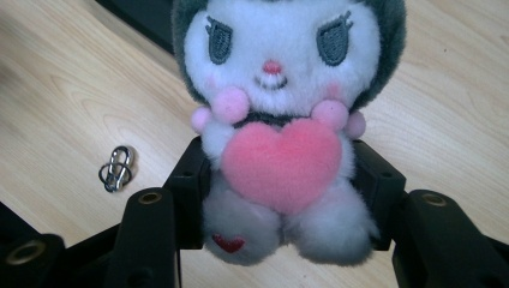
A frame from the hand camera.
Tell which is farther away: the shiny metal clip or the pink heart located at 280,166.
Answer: the shiny metal clip
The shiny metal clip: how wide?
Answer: approximately 2.5 cm
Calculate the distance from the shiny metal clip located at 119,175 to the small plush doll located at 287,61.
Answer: approximately 24.8 cm
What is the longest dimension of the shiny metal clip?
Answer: approximately 4.4 cm
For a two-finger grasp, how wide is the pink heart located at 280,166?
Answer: approximately 2.5 cm
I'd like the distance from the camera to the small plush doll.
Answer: approximately 6.0 cm
